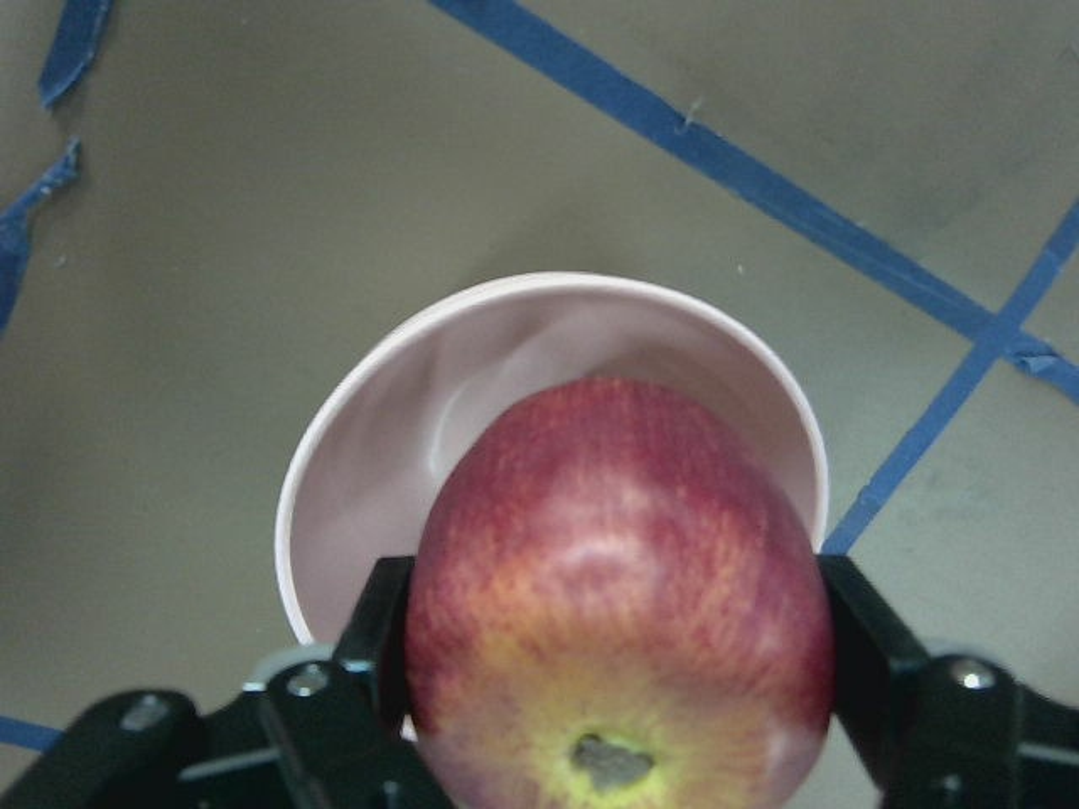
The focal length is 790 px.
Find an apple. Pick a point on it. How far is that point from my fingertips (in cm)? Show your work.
Where the fingertips would meet: pixel (609, 593), depth ~ 15.9 cm
Apple: pixel (619, 627), depth ~ 10.5 cm
Forward = object depth - fingertip depth = 10.5 - 15.9 = -5.4 cm
Right of the fingertips ~ -0.3 cm
Down from the fingertips ~ -0.8 cm
Total distance = sqrt(forward**2 + right**2 + down**2) = sqrt((-5.4)**2 + (-0.3)**2 + (-0.8)**2) = 5.5 cm
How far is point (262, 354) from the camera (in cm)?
19.9
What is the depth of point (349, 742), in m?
0.09
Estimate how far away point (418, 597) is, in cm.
12.2
